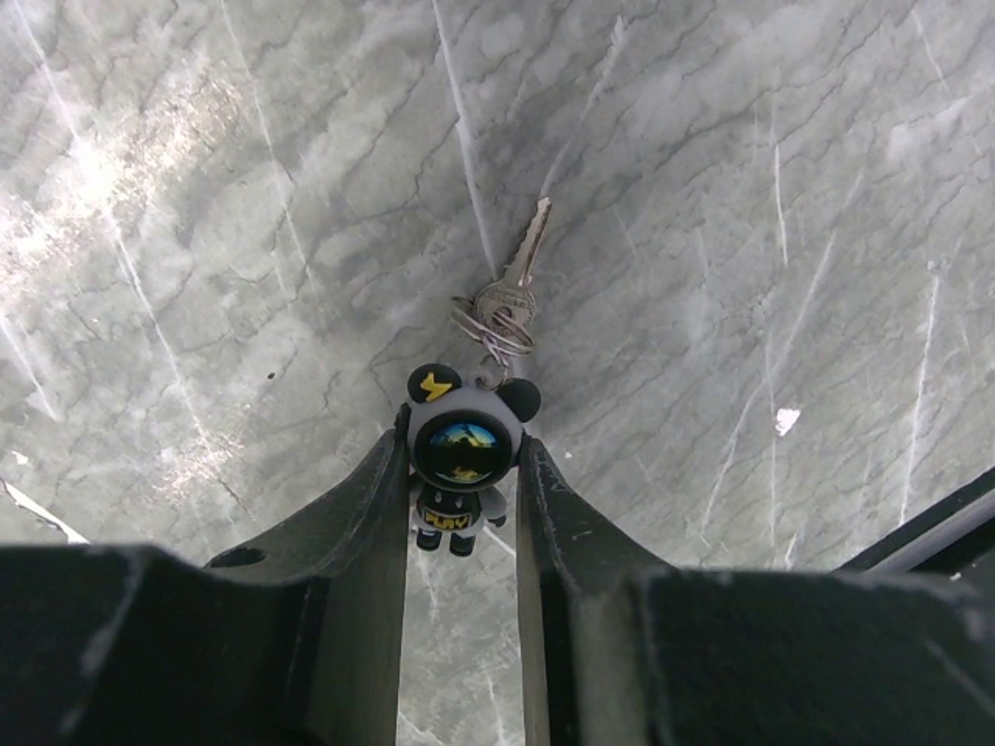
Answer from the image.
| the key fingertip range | 3.8 centimetres. |
